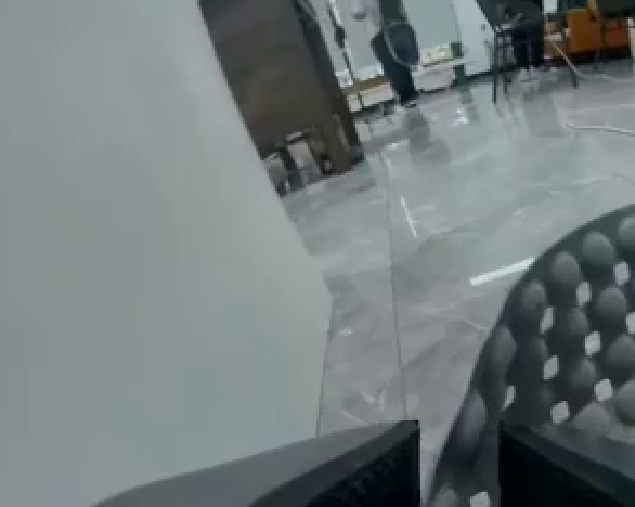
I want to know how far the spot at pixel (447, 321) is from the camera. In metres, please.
Close to 0.308 metres.
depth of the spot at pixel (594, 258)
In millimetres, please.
Around 119 millimetres.
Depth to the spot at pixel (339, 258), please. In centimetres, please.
I'd estimate 56.9 centimetres.
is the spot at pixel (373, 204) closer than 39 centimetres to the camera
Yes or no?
No.
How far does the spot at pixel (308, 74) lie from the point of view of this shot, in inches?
It's about 42.5 inches away.
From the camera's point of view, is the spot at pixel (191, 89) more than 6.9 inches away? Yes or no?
Yes.
